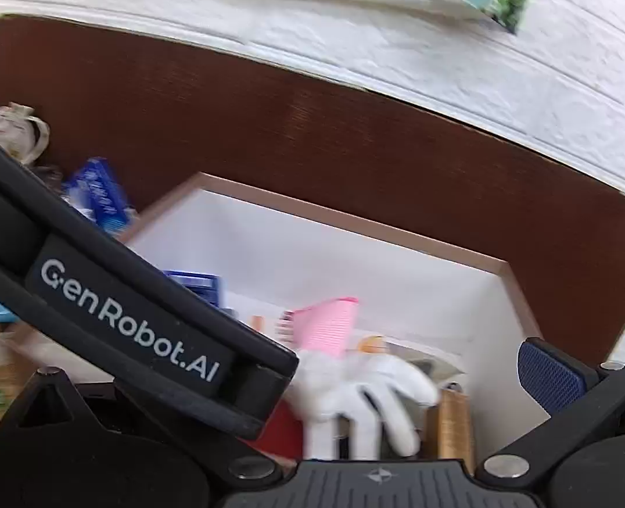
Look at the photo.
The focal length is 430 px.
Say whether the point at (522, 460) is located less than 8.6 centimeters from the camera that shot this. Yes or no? Yes
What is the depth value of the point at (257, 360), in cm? 7.7 centimeters
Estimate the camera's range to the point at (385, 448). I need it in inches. 10.6 inches
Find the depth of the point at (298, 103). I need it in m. 0.381 meters
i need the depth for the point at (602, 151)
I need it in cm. 38.4 centimeters
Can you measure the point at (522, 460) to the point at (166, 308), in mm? 61 millimeters
